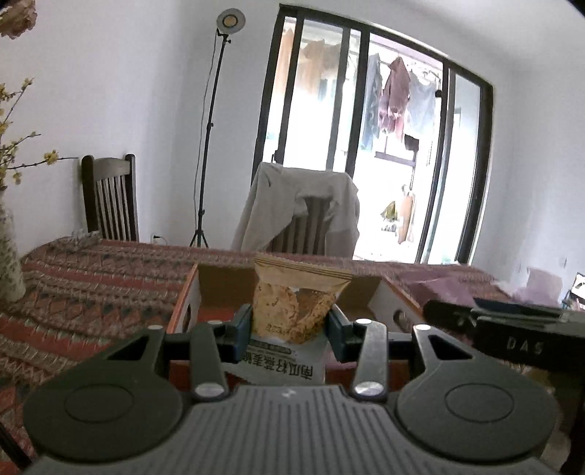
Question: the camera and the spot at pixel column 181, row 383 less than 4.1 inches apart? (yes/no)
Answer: No

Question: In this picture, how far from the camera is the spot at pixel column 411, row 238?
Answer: 152.0 inches.

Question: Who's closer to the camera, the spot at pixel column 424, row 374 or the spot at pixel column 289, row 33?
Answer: The spot at pixel column 424, row 374, I think.

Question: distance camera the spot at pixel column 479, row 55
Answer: Approximately 72.1 inches.

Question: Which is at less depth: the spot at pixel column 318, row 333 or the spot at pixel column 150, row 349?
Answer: The spot at pixel column 150, row 349 is nearer.

